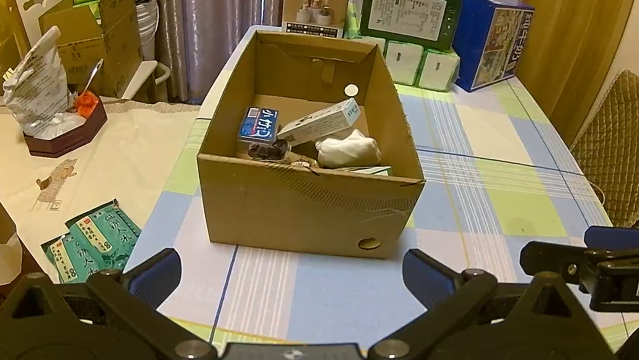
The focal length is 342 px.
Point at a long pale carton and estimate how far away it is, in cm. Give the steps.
Pixel: (320, 121)
Edge pixels: (283, 138), (360, 109)
Apparent span = √((360 - 283)² + (138 - 109)²) = 82 px
Real span ≈ 11.8 cm
Depth = focal length × real span / apparent span = 342 × 11.8 / 82 = 49.2 cm
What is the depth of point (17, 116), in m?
0.799
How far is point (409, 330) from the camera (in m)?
0.066
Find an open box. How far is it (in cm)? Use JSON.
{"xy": [311, 208], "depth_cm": 33.0}
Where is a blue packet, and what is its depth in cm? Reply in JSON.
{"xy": [259, 124], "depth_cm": 50.1}
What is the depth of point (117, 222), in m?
0.691
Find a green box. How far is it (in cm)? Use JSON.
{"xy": [408, 3], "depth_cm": 58.7}
